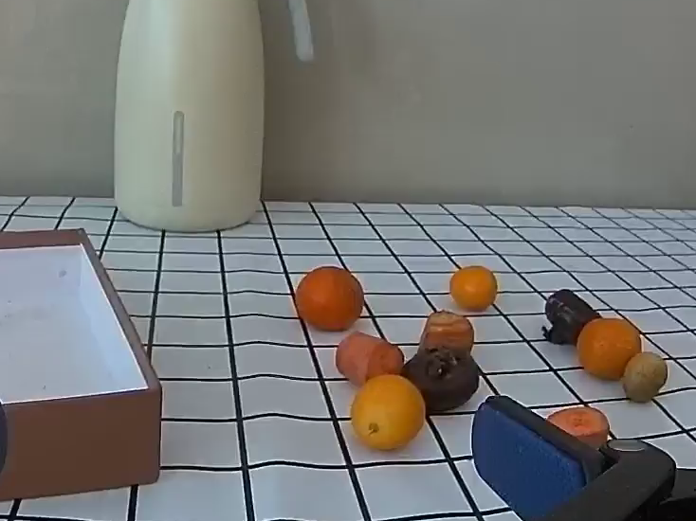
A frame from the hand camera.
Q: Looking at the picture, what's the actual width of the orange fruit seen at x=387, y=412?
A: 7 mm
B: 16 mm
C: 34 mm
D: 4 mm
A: C
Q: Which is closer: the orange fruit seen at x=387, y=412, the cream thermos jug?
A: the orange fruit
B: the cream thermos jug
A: A
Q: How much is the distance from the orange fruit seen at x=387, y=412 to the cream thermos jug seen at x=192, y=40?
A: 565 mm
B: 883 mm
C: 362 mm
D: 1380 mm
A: C
